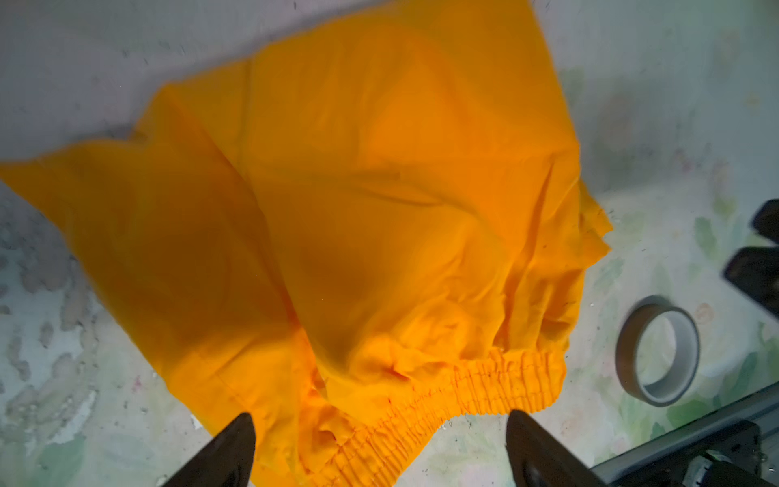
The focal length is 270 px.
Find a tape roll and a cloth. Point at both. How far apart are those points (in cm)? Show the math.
Tape roll: at (661, 393), depth: about 27.3 cm
Cloth: at (334, 234), depth: about 16.2 cm
Difference in the image plane: about 33.9 cm
Depth difference = 27.3 - 16.2 = 11.1 cm
Straight-line distance = sqrt(difference in the image plane^2 + depth difference^2) = sqrt(33.9^2 + 11.1^2) = 35.7 cm
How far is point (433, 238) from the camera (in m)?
0.17
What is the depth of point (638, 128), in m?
0.27
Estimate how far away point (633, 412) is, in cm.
28.4
